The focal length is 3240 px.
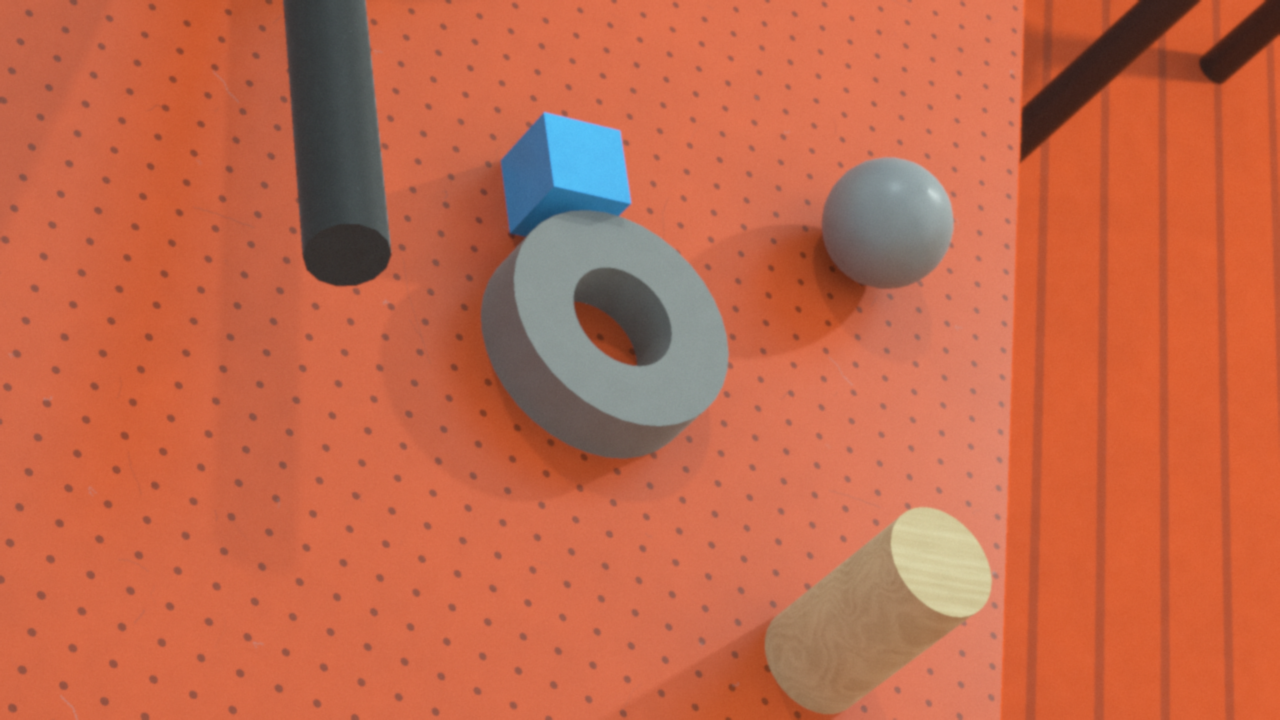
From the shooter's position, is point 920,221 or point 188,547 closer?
point 188,547

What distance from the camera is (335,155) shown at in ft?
2.651

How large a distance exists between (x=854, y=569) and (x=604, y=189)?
13.4 cm

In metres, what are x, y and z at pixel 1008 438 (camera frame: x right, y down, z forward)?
(0.113, 0.024, 0.992)

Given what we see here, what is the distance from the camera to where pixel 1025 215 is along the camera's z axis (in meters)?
2.353

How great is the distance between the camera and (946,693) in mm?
924

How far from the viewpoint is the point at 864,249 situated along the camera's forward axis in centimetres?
96.6

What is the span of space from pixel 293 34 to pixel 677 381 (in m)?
0.147

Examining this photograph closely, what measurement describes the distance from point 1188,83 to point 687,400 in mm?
1708

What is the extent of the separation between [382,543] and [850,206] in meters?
0.202

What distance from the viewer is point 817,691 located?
2.907ft

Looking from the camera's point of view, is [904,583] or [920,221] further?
[920,221]

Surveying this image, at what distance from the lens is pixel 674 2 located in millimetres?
1013

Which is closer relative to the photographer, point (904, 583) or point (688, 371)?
point (904, 583)

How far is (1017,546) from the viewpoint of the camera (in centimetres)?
217.2

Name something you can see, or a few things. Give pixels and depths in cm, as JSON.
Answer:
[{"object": "ball", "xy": [887, 223], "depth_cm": 96.2}]

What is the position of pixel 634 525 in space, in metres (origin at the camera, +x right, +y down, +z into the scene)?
(-0.002, 0.046, 0.893)

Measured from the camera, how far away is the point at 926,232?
965mm
